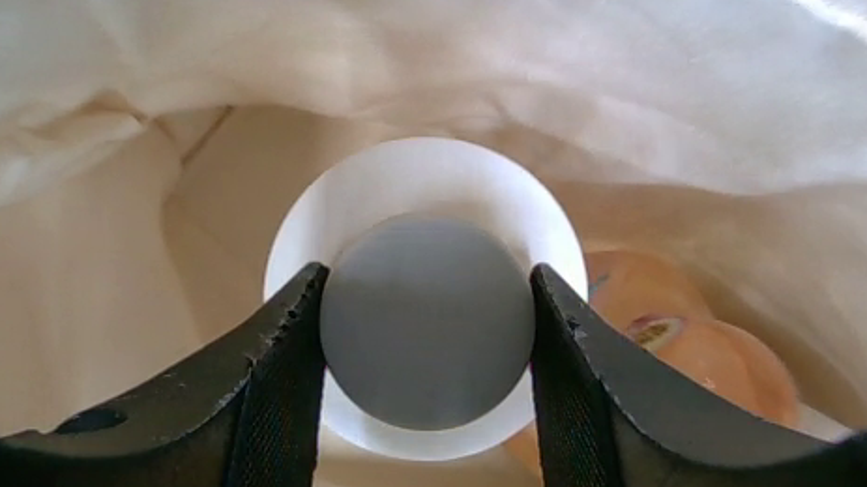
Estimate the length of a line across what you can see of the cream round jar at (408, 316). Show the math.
True size ≈ 6.9 cm
Edge pixels: (358, 444), (476, 144)
Size in pixels = √((476 - 358)² + (444 - 144)²) = 322 px
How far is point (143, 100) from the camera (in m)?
0.223
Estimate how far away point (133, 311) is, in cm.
26.3
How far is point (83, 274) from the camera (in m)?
0.239
